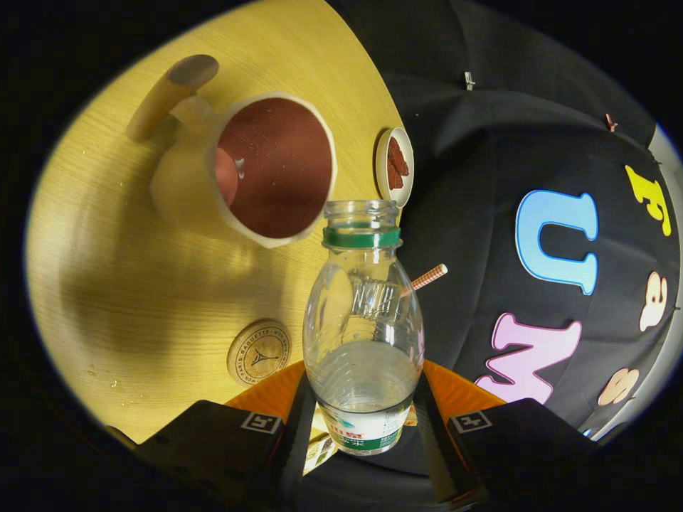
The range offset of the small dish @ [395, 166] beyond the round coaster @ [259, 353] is 0.268 m.
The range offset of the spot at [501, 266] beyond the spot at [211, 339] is 0.316 m.
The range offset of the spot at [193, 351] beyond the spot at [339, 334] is 0.082 m.
